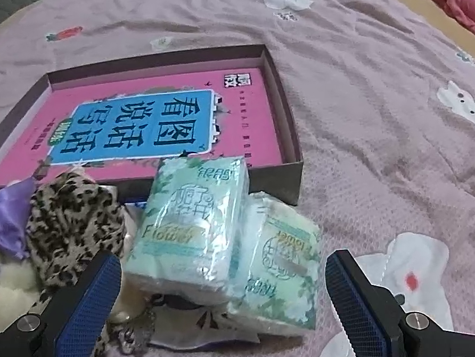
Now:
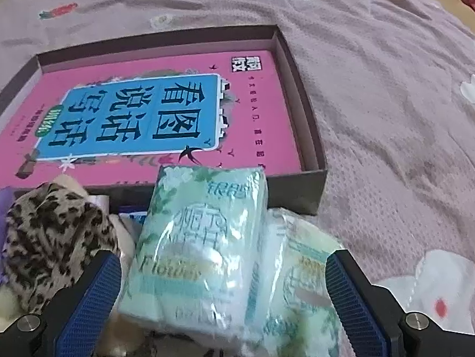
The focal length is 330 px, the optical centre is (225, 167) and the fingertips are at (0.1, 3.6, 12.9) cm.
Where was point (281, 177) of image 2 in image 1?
[263, 169]
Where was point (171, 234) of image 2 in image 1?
[168, 208]
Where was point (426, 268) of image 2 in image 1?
[398, 248]
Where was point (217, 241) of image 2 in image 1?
[206, 213]
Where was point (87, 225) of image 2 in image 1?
[99, 206]
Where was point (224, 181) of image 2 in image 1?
[212, 167]
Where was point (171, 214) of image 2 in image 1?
[168, 193]
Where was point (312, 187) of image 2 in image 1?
[292, 180]
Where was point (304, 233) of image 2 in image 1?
[282, 213]
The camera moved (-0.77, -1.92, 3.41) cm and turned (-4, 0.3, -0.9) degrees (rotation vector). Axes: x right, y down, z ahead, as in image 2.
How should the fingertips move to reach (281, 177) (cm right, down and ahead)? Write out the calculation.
Same point in image 1: (263, 169)
Lens distortion: small
Without the rotation = (263, 169) rotated by (4, -0.3, 0.9) degrees = (261, 147)
Disparity in y = 147 - 177 = -30 px
Pixels from centre = 147 - 167 = -20 px
Depth = (focal length * move down - pixels from centre * move ahead) / disparity = (330 * (-1.92) - (-20) * 3.41) / (-30) = (-633.6 - (-68.2)) / (-30) = -565.4 / (-30) = 18.8 cm
Right of the camera = (x - centre x) * depth / focal length = (281 - 225) * 18.8 / 330 = 3.2 cm
Down from the camera = (y - centre y) * depth / focal length = (177 - 167) * 18.8 / 330 = 0.6 cm
From the fingertips = (right, down, depth) - fingertips = (3.2, 0.6, 18.8) - (0.1, 3.6, 12.9) = (3.1, -3.0, 5.9) cm
Between the fingers? no
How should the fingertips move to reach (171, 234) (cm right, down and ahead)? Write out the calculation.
Same point in image 1: (168, 208)
Lens distortion: small
Without the rotation = (168, 208) rotated by (4, -0.3, 0.9) degrees = (166, 184)
Disparity in y = 184 - 234 = -50 px
Pixels from centre = 184 - 167 = 17 px
Depth = (focal length * move down - pixels from centre * move ahead) / disparity = (330 * (-1.92) - 17 * 3.41) / (-50) = (-633.6 - 57.97) / (-50) = -691.57 / (-50) = 13.8 cm
Right of the camera = (x - centre x) * depth / focal length = (171 - 225) * 13.8 / 330 = -2.3 cm
Down from the camera = (y - centre y) * depth / focal length = (234 - 167) * 13.8 / 330 = 2.8 cm
From the fingertips = (right, down, depth) - fingertips = (-2.3, 2.8, 13.8) - (0.1, 3.6, 12.9) = (-2.4, -0.8, 0.9) cm
Between the fingers? maybe
